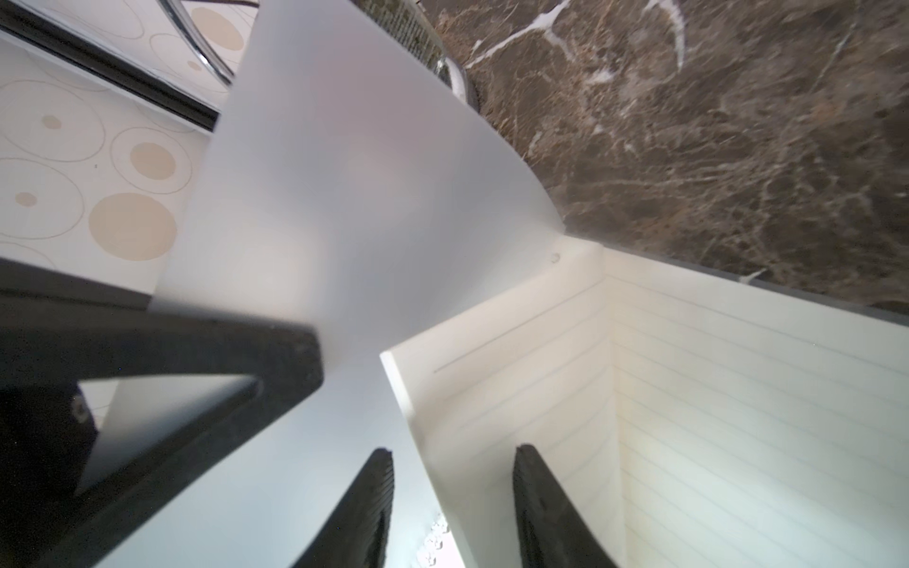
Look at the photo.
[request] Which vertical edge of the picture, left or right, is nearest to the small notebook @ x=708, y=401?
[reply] right
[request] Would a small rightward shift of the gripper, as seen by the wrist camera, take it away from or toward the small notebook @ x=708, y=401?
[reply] toward
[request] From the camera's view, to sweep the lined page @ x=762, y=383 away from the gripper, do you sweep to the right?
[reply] yes
